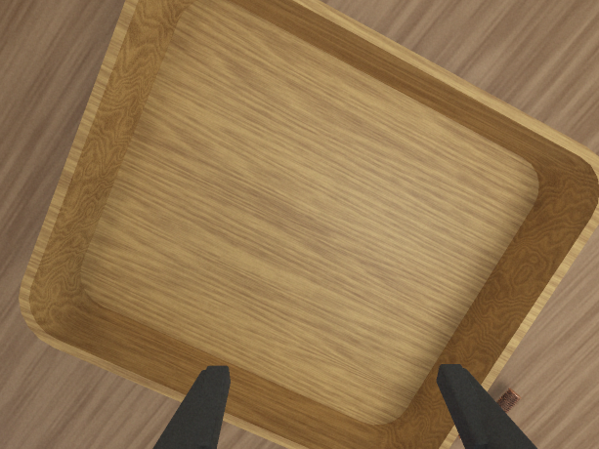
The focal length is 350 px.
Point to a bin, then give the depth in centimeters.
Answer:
[302,222], 24.7 centimeters

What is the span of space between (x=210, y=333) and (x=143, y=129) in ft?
0.507

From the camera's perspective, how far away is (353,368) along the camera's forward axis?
10.55 inches

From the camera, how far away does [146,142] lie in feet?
0.778

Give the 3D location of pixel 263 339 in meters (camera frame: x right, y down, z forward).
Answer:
(-0.027, 0.087, 0.263)

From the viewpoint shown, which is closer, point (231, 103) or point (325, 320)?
point (231, 103)

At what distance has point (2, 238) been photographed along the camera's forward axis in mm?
252

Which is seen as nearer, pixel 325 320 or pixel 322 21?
pixel 322 21

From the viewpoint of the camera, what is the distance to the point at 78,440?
0.282 meters

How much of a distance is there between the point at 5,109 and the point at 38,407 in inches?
9.01

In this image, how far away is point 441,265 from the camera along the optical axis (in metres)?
0.254

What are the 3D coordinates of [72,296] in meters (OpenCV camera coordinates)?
(-0.159, 0.050, 0.242)

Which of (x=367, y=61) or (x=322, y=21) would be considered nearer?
(x=322, y=21)

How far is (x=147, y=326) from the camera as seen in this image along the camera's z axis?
0.261 meters

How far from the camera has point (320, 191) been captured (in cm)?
24.4

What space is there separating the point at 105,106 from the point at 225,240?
0.362 ft

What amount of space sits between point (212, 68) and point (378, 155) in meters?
0.125

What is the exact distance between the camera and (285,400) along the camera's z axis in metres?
0.257
